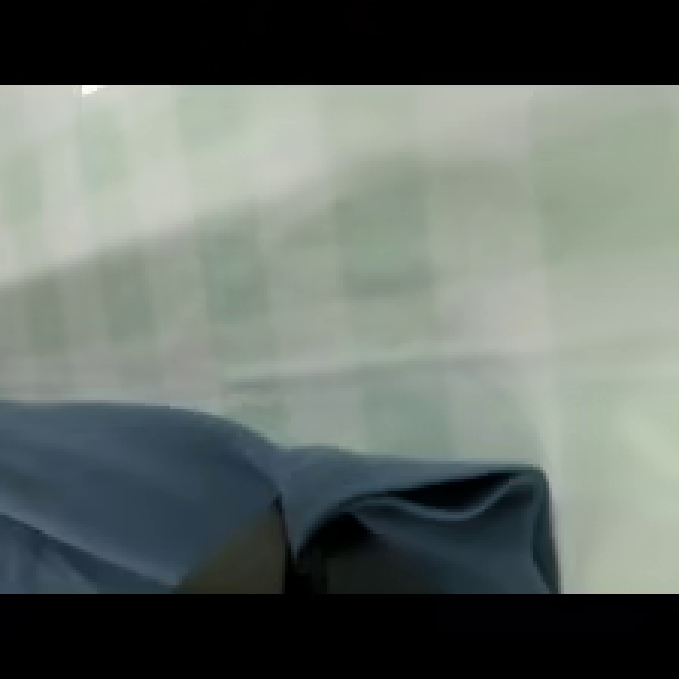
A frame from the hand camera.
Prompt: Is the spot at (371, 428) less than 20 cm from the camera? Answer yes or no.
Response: no

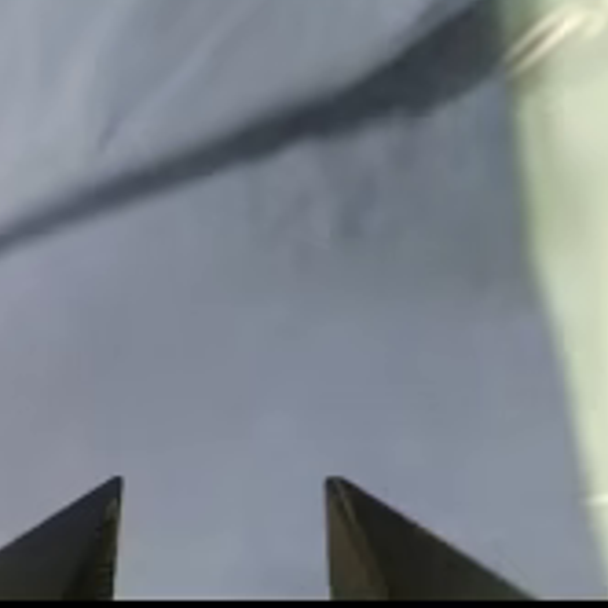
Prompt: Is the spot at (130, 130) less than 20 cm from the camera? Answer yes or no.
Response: no

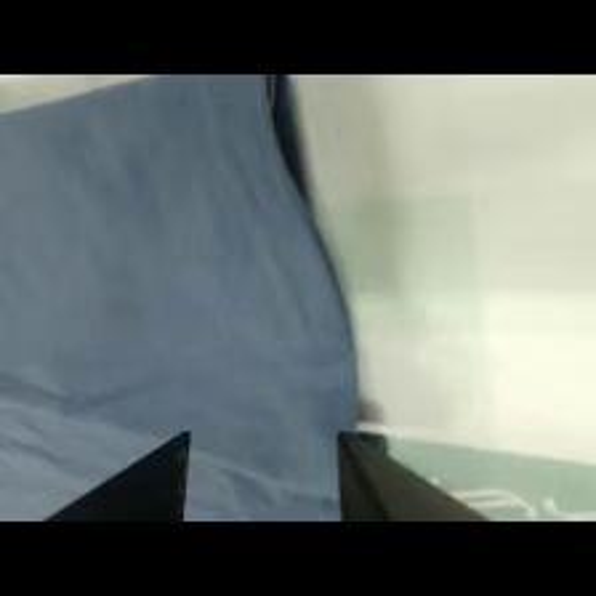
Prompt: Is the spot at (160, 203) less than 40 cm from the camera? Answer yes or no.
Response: yes

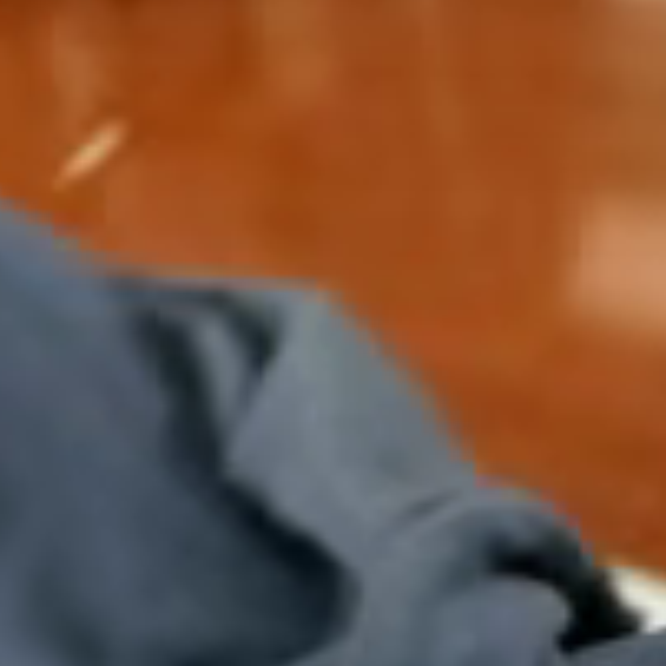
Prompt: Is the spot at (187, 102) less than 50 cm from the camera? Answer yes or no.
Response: no

